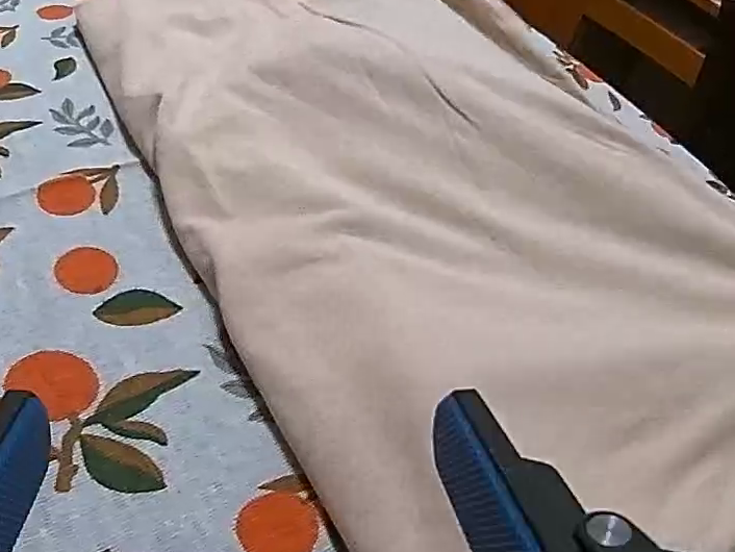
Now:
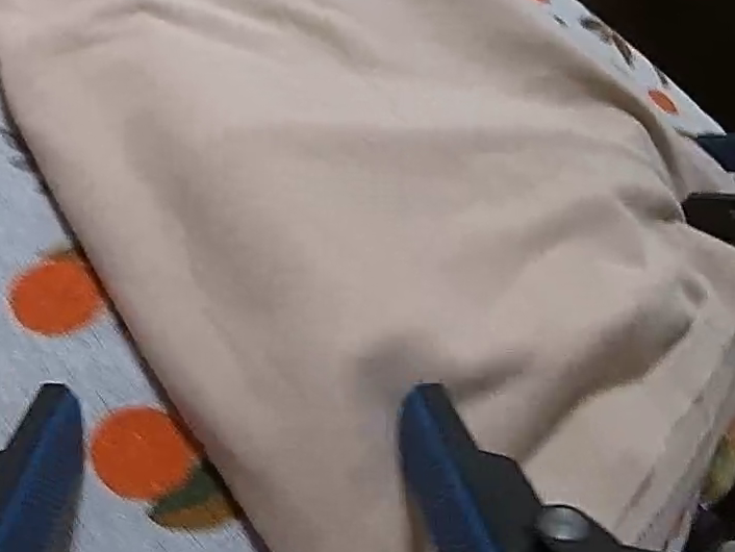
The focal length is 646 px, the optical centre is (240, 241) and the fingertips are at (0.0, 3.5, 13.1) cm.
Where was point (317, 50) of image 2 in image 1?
[503, 263]
